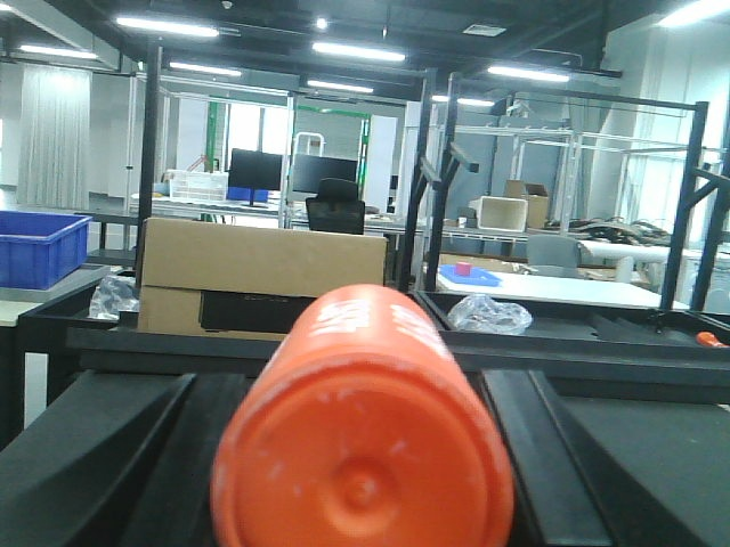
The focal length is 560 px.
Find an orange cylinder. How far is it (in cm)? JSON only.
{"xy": [366, 467], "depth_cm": 8.1}
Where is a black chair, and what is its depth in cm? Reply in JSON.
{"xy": [335, 212], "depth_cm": 331.5}
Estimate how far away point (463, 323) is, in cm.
175.5
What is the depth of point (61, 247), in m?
1.568
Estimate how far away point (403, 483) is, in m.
0.081
